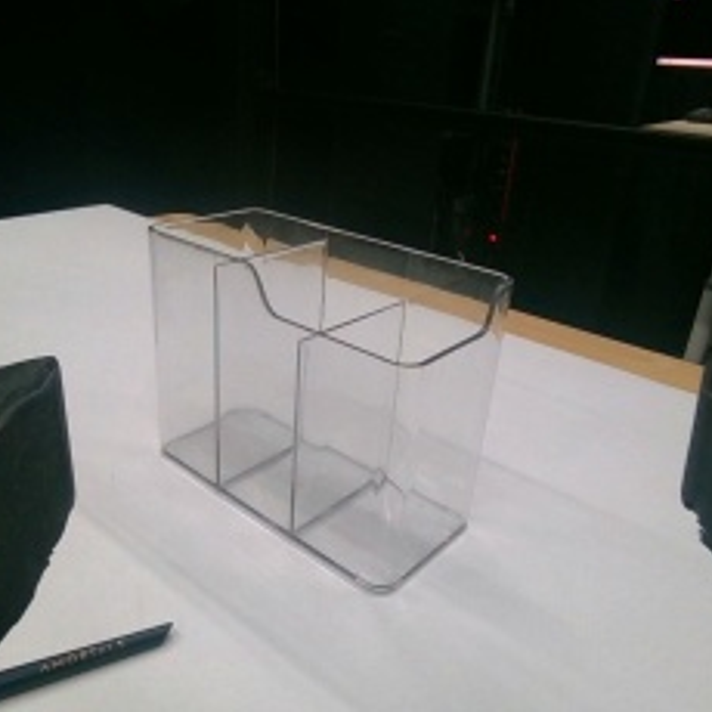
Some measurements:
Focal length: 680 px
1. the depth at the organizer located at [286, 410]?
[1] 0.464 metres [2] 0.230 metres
[2]
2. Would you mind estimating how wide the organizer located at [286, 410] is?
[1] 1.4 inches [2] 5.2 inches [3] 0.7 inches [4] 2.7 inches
[2]
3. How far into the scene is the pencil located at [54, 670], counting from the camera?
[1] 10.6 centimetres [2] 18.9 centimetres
[2]
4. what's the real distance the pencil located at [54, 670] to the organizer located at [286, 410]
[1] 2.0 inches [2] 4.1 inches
[2]
